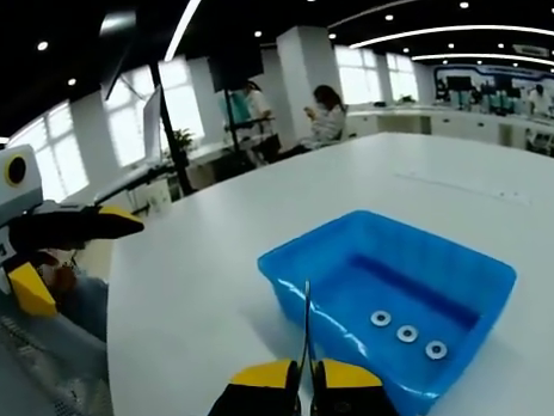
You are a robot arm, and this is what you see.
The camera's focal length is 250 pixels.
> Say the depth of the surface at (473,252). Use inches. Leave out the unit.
5.4
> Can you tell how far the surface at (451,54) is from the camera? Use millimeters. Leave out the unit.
4210
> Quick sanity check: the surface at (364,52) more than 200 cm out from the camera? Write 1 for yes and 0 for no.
1
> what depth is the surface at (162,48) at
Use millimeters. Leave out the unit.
3225
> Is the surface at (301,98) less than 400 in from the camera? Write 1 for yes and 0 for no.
1
